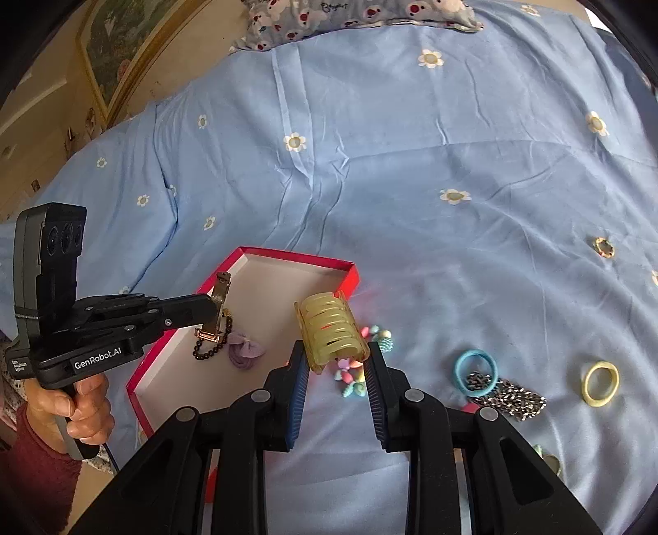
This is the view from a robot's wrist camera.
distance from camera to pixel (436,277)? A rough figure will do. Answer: about 24 centimetres
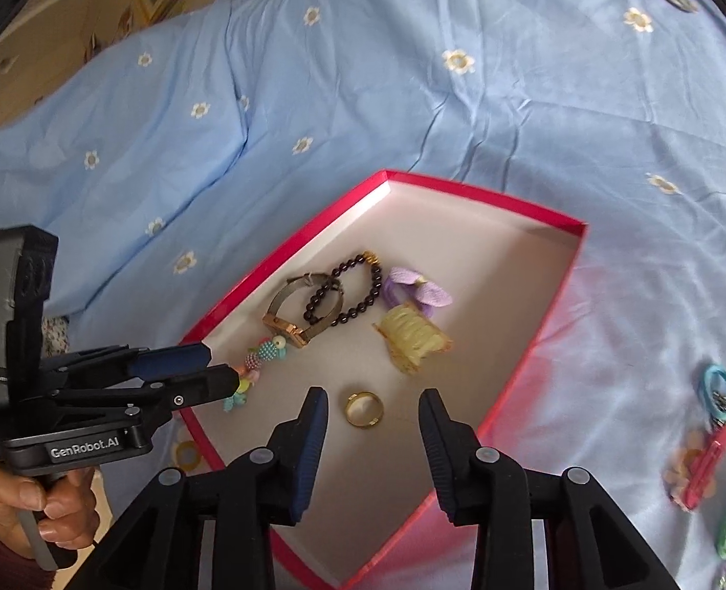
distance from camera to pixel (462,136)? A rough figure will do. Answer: about 39 centimetres
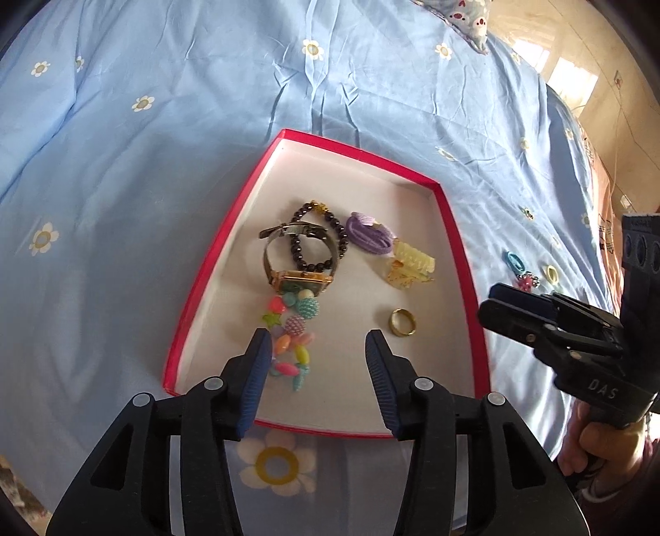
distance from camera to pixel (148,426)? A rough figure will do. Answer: about 5 centimetres
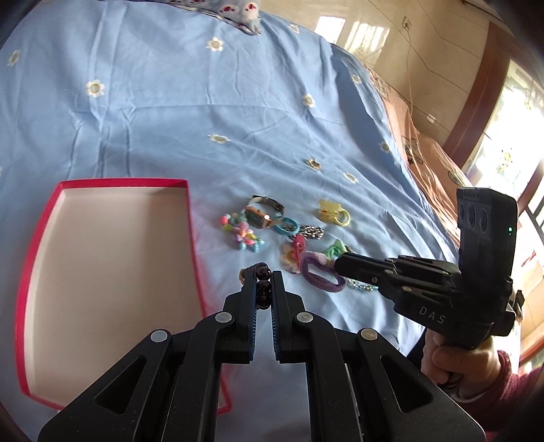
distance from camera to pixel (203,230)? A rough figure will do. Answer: about 27 centimetres
